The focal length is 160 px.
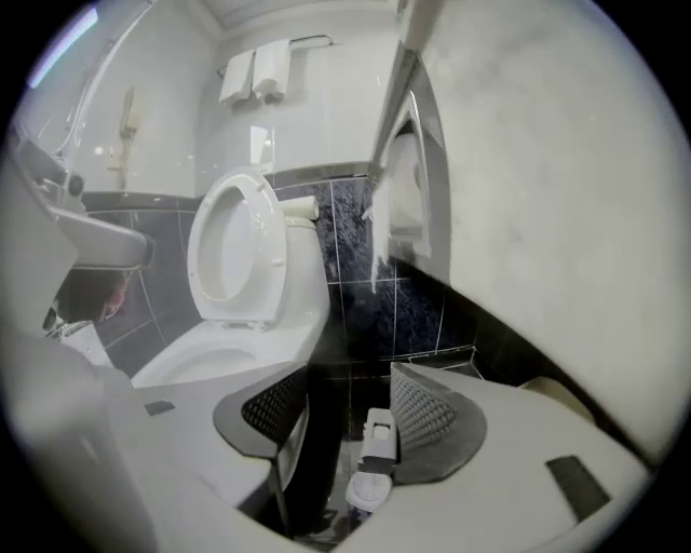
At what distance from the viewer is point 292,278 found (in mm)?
417

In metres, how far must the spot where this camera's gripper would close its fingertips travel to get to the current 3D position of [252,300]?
0.339

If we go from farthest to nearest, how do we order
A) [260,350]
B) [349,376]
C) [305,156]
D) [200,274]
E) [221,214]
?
[349,376] > [305,156] > [221,214] > [200,274] > [260,350]

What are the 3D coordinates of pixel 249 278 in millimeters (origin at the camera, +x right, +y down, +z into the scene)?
(-221, -3, 344)

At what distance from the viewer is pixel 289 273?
393 millimetres

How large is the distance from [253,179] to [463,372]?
3.651ft

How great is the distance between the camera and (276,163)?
0.546 meters

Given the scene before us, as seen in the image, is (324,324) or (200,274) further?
(324,324)

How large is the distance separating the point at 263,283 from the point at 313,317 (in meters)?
0.177

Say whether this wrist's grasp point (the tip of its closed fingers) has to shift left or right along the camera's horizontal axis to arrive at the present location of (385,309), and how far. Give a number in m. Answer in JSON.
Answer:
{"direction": "right", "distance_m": 0.183}

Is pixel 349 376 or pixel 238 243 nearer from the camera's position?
pixel 238 243

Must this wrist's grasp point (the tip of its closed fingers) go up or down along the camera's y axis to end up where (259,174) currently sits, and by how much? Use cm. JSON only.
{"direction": "up", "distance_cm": 34.1}

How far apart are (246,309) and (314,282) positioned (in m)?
0.218

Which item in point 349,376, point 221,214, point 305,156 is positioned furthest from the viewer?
point 349,376

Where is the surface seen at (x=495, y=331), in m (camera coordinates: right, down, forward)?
(0.701, 0.243, 0.589)

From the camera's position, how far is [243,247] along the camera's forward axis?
1.365 feet

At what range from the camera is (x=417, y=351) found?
0.758 meters

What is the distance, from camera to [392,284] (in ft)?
2.184

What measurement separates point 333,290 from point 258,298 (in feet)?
1.163

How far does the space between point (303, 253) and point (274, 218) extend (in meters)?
0.139

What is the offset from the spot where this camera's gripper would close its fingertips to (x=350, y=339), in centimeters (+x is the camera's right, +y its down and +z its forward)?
(2.8, 23.5, 64.3)

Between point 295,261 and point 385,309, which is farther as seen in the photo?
point 385,309

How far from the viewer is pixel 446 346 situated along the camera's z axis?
29.38 inches

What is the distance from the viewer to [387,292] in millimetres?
676

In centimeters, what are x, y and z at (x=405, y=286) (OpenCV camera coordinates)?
(25.2, 3.1, 66.6)

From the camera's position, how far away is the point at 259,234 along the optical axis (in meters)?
0.356

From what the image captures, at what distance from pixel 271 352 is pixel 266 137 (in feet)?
2.602
